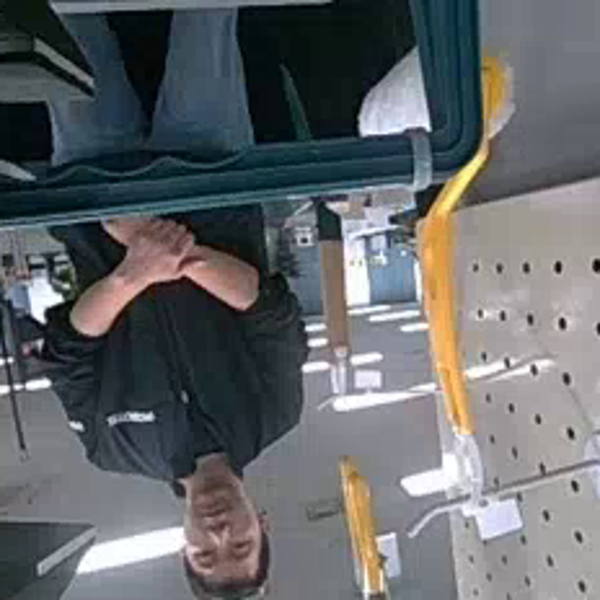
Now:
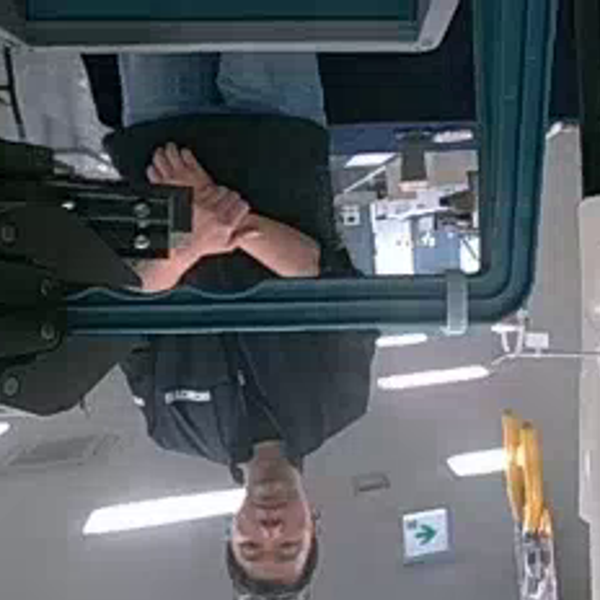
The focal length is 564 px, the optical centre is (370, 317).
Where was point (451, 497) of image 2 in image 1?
[405, 520]
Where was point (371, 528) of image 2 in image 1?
[324, 558]
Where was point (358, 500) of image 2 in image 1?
[310, 529]
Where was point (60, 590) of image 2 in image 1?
out of view
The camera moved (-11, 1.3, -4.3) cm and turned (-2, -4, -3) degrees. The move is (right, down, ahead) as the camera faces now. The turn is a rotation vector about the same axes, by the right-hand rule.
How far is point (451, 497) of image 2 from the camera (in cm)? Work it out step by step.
Match in image 1: (405, 520)
Lens distortion: small
Without the rotation = (405, 520) rotated by (2, 4, 3) degrees = (434, 502)
Shift in x = 434 - 451 = -17 px
Pixels from centre = 434 - 370 = 64 px
Depth = (focal length * move right - pixels from centre * move ahead) / shift = (564 * (-11) - 64 * (-4.3)) / (-17) = (-6204 - (-275.2)) / (-17) = -5928.8 / (-17) = 348.8 cm
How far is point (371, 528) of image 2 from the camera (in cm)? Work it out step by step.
Match in image 1: (324, 558)
Lens distortion: small
Without the rotation = (324, 558) rotated by (2, 4, 3) degrees = (352, 533)
Shift in x = 352 - 371 = -19 px
Pixels from centre = 352 - 370 = -18 px
Depth = (focal length * move right - pixels from centre * move ahead) / shift = (564 * (-11) - (-18) * (-4.3)) / (-19) = (-6204 - 77.4) / (-19) = -6281.4 / (-19) = 330.6 cm
